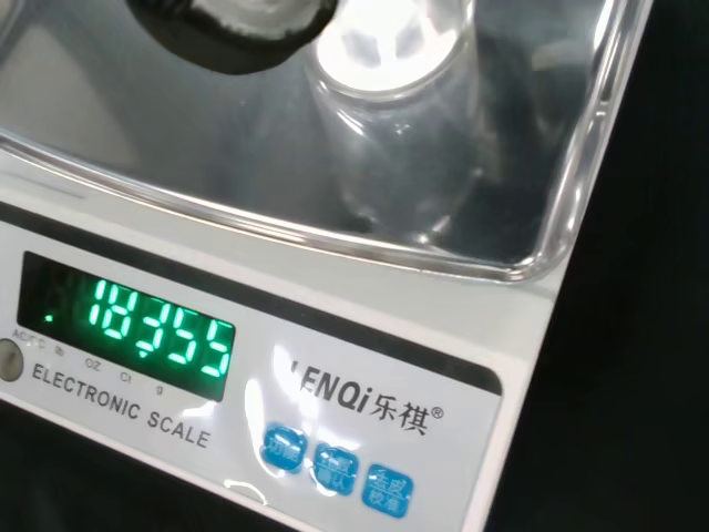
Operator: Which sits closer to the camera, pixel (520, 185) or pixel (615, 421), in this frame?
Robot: Pixel (520, 185)
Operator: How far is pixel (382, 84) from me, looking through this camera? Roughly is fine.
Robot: 7 inches
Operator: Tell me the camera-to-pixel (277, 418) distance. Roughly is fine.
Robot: 8 inches
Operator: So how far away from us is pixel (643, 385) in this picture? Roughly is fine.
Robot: 9 inches
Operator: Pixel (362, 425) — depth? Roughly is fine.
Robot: 7 inches
